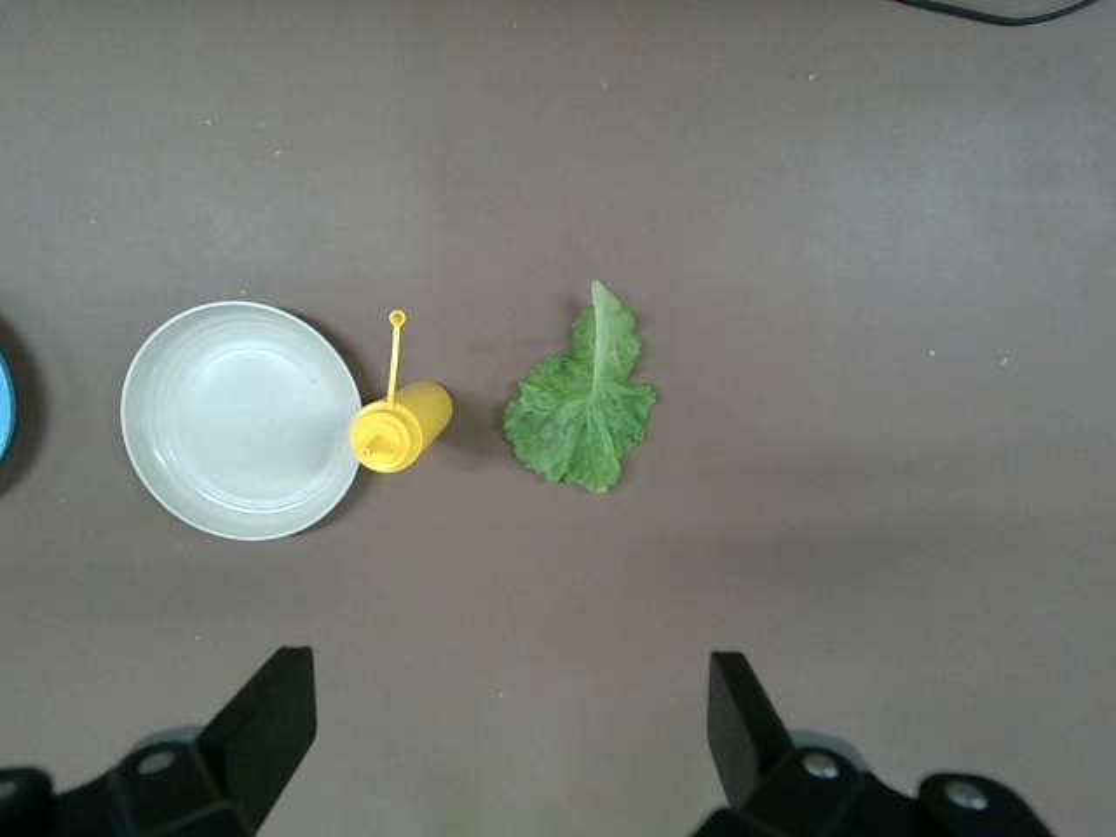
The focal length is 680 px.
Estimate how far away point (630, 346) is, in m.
0.549
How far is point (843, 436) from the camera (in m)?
0.582
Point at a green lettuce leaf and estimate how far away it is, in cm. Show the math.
Location: (585, 398)
Edge pixels: (538, 473), (638, 337)
Size in pixels = √((638 − 538)² + (473 − 337)²) = 169 px
Physical size ≈ 14.1 cm
Depth = focal length × physical size / size in pixels = 680 × 14.1 / 169 = 56.7 cm
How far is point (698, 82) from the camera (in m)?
0.534
